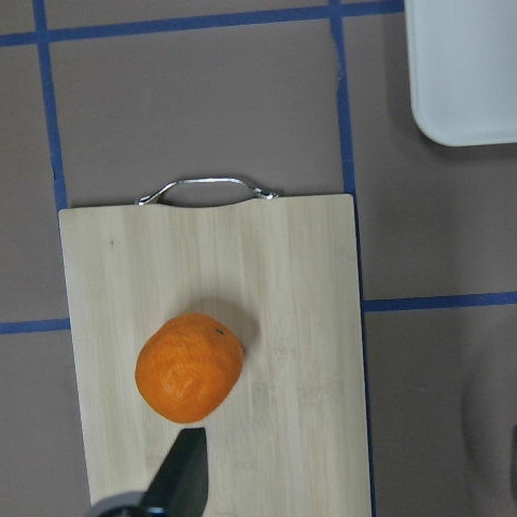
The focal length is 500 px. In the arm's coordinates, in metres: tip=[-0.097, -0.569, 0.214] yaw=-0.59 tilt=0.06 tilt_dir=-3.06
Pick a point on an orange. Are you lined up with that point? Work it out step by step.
Orange: pixel (190, 361)
Spot straight below the gripper: (347, 299)
Gap right in the image ≈ -0.101 m
Gap up in the image ≈ -0.028 m
Image right, in the arm's axes = (cos(yaw), sin(yaw)) = (cos(-0.59), sin(-0.59)) = (0.831, -0.556)
Image up, in the arm's axes = (-sin(yaw), cos(yaw)) = (0.556, 0.831)
Move = gap right · image right + gap up · image up = -0.101 · (0.831, -0.556) + (-0.028) · (0.556, 0.831) = (-0.099, 0.033) m
Goal = tip + move = (-0.097, -0.569) + (-0.099, 0.033) = (-0.196, -0.536) m
Distance to move = √((-0.099)² + 0.033²) = 0.104 m
Lined up (within 0.02 m)? 0.104 ≥ 0.02, so no
